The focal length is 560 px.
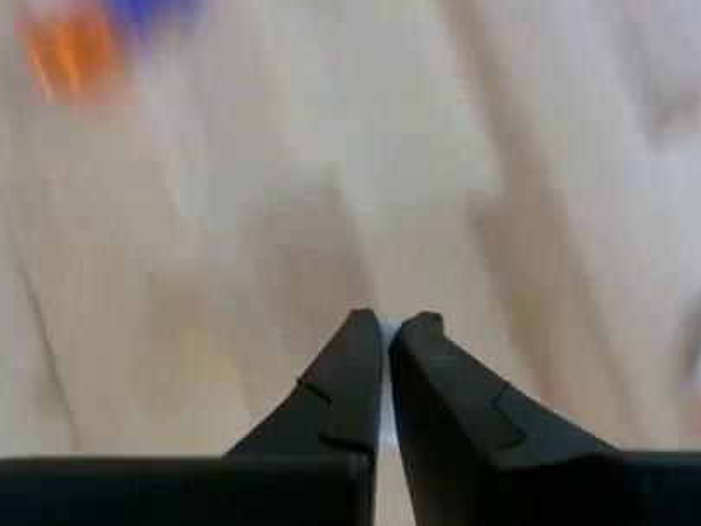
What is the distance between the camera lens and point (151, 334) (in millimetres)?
150

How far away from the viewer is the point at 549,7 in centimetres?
15.4

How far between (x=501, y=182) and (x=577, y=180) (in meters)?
0.02

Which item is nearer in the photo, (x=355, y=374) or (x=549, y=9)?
(x=355, y=374)

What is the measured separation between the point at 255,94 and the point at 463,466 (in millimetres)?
116

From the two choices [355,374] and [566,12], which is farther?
[566,12]

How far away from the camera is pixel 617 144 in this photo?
0.15 m

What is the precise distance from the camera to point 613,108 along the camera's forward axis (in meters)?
0.15

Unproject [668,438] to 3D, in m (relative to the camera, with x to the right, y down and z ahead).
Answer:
(0.088, 0.048, 0.157)

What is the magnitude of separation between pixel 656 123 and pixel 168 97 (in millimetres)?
135

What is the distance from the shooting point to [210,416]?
151mm

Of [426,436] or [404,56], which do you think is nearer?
[426,436]

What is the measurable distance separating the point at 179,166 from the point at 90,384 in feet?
0.21

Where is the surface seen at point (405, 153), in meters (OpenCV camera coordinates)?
(0.015, -0.030, 0.153)

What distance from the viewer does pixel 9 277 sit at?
0.15 m

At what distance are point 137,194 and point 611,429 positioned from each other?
144 millimetres

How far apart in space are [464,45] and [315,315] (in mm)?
84

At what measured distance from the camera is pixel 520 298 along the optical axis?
15.4cm

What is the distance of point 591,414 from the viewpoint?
0.510ft

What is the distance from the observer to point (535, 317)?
0.15 metres

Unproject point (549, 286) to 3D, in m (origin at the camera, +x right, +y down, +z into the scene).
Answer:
(0.054, 0.006, 0.155)
